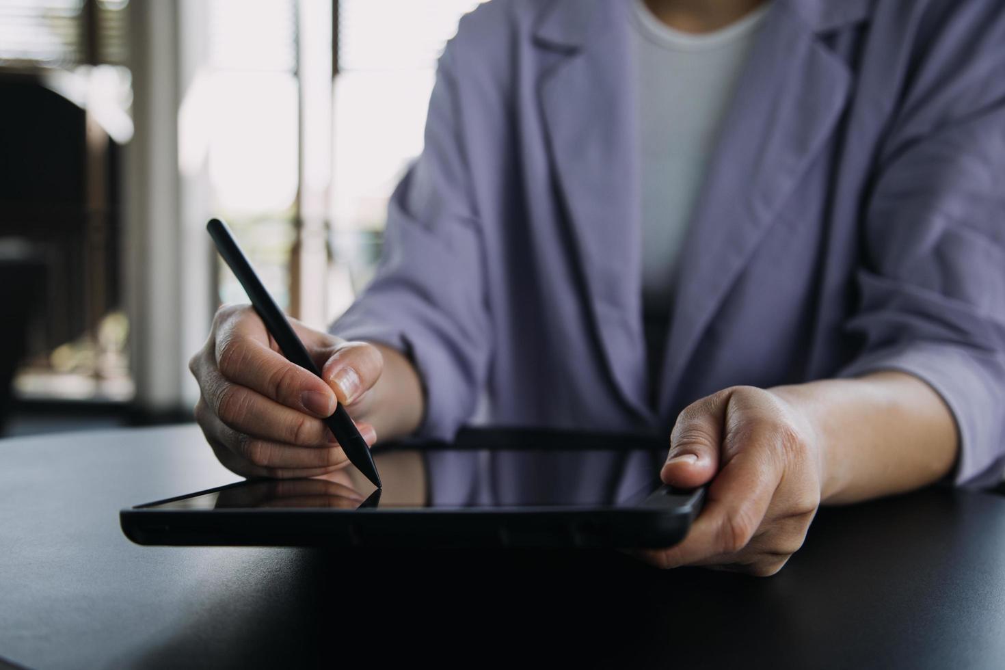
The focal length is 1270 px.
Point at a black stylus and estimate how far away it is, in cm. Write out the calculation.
Location: (290, 344)
Edge pixels: (210, 219), (379, 486)
Apparent span = √((379 − 210)² + (486 − 219)²) = 316 px
Real span ≈ 15.6 cm
Depth = focal length × real span ÷ apparent span = 1270 × 15.6 ÷ 316 = 62.7 cm
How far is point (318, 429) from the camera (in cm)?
60.8
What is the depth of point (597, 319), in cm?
95.9
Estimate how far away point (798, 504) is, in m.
0.523
